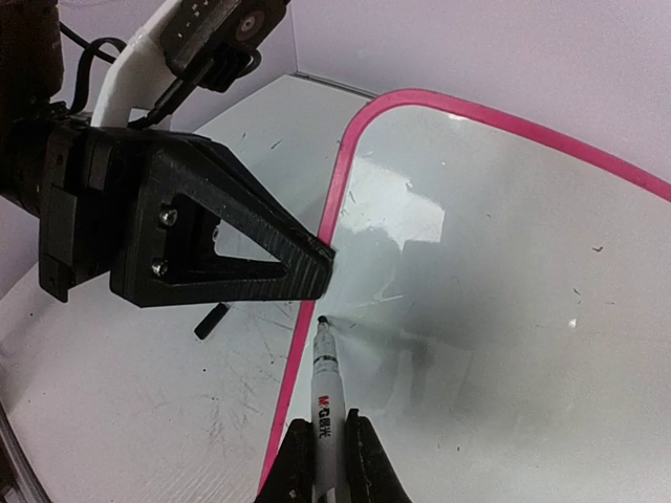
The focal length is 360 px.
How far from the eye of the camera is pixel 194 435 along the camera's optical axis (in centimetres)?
27.9

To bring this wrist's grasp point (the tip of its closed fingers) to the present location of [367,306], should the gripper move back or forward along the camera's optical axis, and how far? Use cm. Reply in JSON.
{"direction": "forward", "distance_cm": 3.8}

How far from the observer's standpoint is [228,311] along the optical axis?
35.4cm

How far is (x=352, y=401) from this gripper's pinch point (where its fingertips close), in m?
0.055

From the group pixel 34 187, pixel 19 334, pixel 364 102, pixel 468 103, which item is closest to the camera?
pixel 468 103

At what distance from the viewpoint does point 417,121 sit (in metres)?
0.107

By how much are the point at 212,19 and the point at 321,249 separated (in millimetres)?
95

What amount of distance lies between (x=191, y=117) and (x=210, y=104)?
4.5 cm

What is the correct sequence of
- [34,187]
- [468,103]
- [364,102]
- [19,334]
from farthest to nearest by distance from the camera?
[364,102] → [19,334] → [34,187] → [468,103]

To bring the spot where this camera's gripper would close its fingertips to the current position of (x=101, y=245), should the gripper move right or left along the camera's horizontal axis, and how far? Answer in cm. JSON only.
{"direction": "left", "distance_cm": 8.8}

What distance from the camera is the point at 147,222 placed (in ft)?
0.393

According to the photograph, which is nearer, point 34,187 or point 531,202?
point 531,202

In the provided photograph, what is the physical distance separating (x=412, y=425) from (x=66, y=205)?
0.160 metres

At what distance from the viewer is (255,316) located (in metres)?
0.348

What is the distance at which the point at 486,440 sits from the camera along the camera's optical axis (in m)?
0.132

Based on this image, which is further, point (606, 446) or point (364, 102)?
point (364, 102)

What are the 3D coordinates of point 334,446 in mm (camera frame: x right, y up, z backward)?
(2, -48, -81)

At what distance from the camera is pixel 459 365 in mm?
127

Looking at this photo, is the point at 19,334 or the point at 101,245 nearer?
the point at 101,245

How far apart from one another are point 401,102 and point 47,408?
43.4cm

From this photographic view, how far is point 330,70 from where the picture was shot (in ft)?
2.151

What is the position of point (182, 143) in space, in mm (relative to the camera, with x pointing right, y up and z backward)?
(-53, 40, -120)

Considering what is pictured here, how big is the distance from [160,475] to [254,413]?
10.7 cm

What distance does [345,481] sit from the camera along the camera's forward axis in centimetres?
7.2

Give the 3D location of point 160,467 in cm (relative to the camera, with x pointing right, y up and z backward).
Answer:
(-14.9, -19.1, -25.9)

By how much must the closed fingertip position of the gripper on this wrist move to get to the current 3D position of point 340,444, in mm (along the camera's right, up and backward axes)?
(1, 3, 11)

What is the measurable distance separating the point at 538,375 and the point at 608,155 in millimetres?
84
